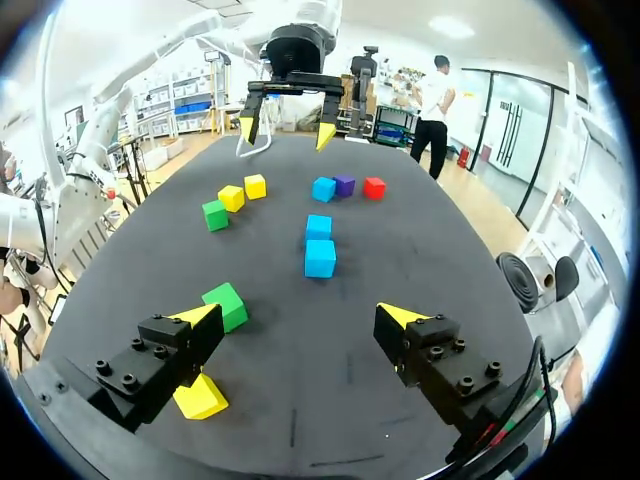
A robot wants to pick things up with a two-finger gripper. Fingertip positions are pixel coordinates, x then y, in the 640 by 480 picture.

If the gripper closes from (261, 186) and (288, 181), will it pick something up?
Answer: No

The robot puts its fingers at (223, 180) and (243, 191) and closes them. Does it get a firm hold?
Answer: No

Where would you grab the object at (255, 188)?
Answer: [[240, 193], [269, 188]]

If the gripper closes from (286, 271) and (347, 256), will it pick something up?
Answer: Yes

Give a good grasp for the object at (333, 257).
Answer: [[295, 262], [341, 264]]

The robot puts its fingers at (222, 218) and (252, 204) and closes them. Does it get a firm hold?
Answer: No

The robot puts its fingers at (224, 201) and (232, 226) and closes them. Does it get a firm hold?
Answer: No

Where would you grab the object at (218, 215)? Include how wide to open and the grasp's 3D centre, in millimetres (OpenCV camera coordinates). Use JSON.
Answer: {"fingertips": [[199, 226], [232, 214]], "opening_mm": 53, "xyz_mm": [-131, -18, 288]}

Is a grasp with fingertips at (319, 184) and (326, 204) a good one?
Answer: Yes

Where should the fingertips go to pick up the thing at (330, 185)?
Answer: [[312, 183], [336, 205]]

